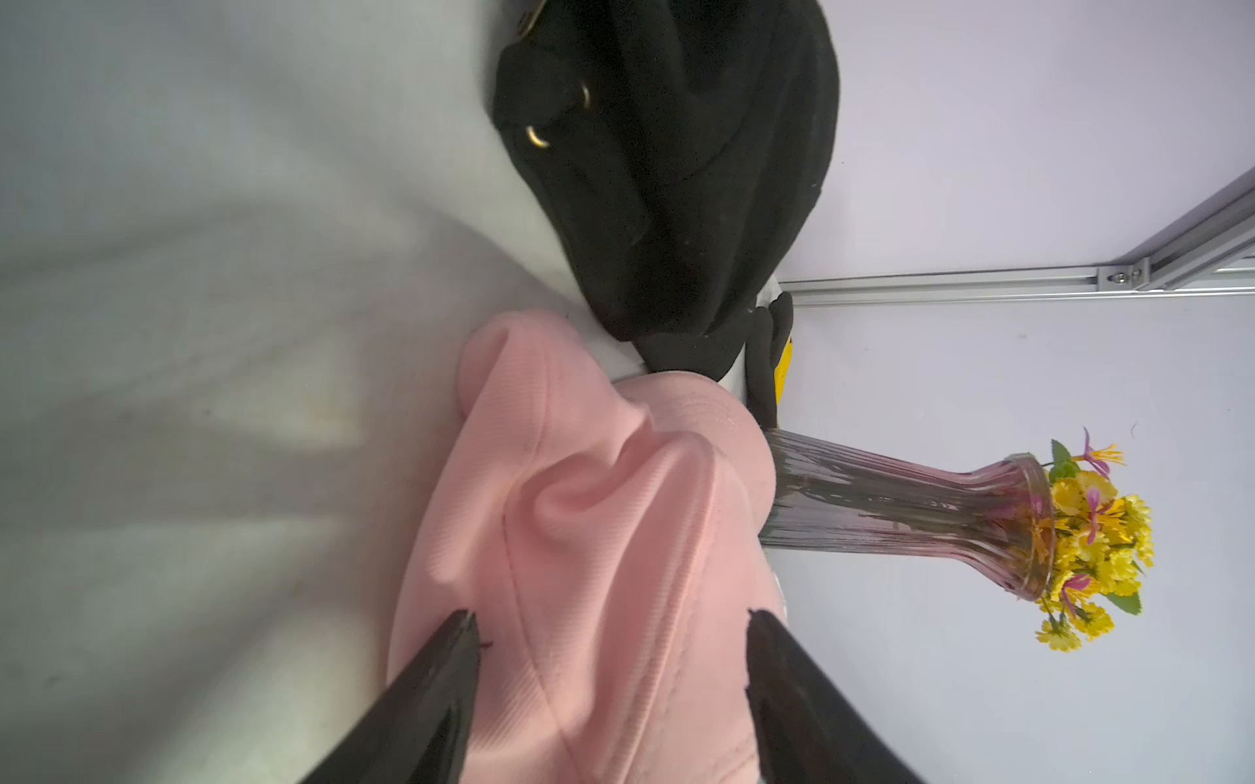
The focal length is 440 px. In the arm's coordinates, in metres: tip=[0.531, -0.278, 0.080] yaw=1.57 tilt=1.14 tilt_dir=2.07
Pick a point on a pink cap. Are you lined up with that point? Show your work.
Pink cap: pixel (595, 518)
Spot straight below the gripper: (587, 626)
Offset right in the picture ≈ 0.009 m
Offset up in the picture ≈ 0.020 m
Picture right, in the arm's axes = (cos(yaw), sin(yaw)) = (cos(1.57), sin(1.57)) = (0.001, 1.000)
Picture up, in the arm's axes = (-sin(yaw), cos(yaw)) = (-1.000, 0.001)
Move = offset right × picture right + offset up × picture up = 0.009 × (0.001, 1.000) + 0.020 × (-1.000, 0.001) = (-0.020, 0.009) m
Goal = tip + move = (0.531, -0.278) + (-0.020, 0.009) = (0.511, -0.269) m
Distance to move = √((-0.020)² + 0.009²) = 0.022 m
Lined up (within 0.02 m)? 0.022 ≥ 0.02, so no
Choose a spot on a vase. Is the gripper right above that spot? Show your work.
Vase: pixel (856, 502)
Spot straight below the gripper: (587, 626)
Offset right in the picture ≈ 0.317 m
Offset up in the picture ≈ -0.042 m, ignoring height (the point only appears above the landing spot because of the viewpoint)
Picture right, in the arm's axes = (cos(yaw), sin(yaw)) = (cos(1.57), sin(1.57)) = (0.001, 1.000)
Picture up, in the arm's axes = (-sin(yaw), cos(yaw)) = (-1.000, 0.001)
Move = offset right × picture right + offset up × picture up = 0.317 × (0.001, 1.000) + (-0.042) × (-1.000, 0.001) = (0.042, 0.317) m
Goal = tip + move = (0.531, -0.278) + (0.042, 0.317) = (0.573, 0.039) m
Distance to move = √(0.042² + 0.317²) = 0.320 m
Lined up (within 0.02 m)? 0.320 ≥ 0.02, so no
